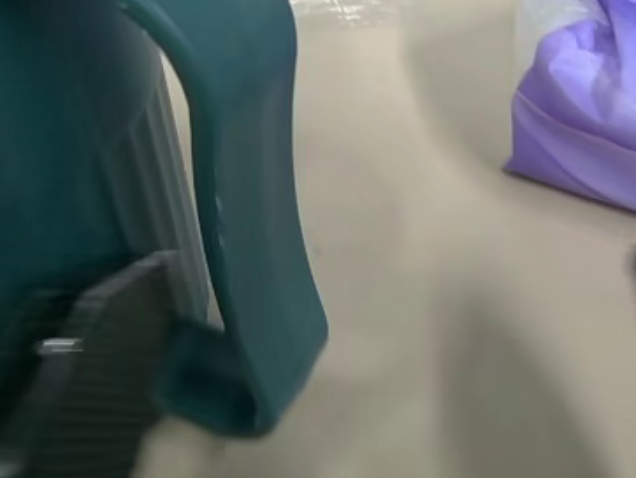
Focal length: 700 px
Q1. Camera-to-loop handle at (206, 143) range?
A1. approximately 75 millimetres

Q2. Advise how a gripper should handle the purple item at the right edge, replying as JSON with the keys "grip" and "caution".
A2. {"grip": "pinch a fold of the soft-looking material gently", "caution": "it may deform or shift, so avoid squeezing hard or tugging sharply"}

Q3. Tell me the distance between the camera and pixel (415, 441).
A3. approximately 117 millimetres

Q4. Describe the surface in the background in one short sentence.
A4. It is a plain, smooth-looking beige surface with soft shadows on it.

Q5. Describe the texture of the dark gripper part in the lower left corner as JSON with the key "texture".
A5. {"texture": "ridged, with parallel lines across it"}

